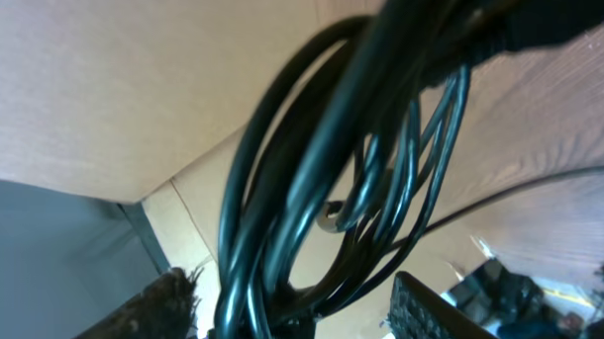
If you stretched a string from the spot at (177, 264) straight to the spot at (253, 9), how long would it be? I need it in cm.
82.4 cm
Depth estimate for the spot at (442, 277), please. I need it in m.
0.918 m
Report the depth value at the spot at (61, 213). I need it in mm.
3247 mm
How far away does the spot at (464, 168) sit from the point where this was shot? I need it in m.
0.689 m
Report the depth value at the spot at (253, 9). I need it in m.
0.650 m
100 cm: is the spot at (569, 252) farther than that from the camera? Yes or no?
no
